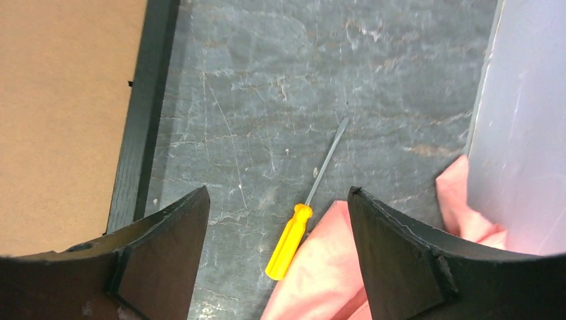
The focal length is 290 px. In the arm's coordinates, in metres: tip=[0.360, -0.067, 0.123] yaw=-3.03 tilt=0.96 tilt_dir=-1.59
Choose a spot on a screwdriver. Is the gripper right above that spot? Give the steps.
Screwdriver: at (290, 240)
Going straight down, the gripper lands at: (256, 187)
Error right in the image: about 0.028 m
Error up in the image: about -0.045 m
Image right, in the arm's axes = (cos(yaw), sin(yaw)) = (cos(-3.03), sin(-3.03)) = (-0.994, -0.111)
Image up, in the arm's axes = (-sin(yaw), cos(yaw)) = (0.111, -0.994)
Move = error right * image right + error up * image up = 0.028 * (-0.994, -0.111) + (-0.045) * (0.111, -0.994) = (-0.033, 0.042) m
Target = tip + move = (0.360, -0.067) + (-0.033, 0.042) = (0.327, -0.025) m
Length of the move = sqrt((-0.033)^2 + 0.042^2) = 0.053 m
Lined up (within 0.02 m)? 0.053 >= 0.02, so no
